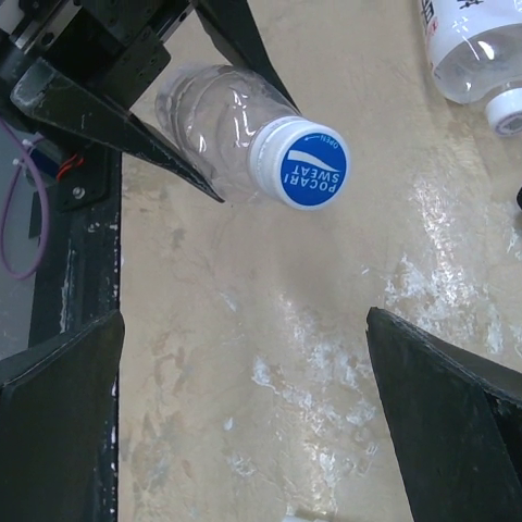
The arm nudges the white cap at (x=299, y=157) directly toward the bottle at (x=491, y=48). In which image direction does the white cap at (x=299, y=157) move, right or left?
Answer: Right
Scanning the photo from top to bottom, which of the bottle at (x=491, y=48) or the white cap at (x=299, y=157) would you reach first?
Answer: The bottle
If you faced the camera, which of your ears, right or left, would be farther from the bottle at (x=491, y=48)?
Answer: Right
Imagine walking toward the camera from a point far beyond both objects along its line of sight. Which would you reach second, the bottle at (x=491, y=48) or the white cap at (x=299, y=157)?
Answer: The white cap
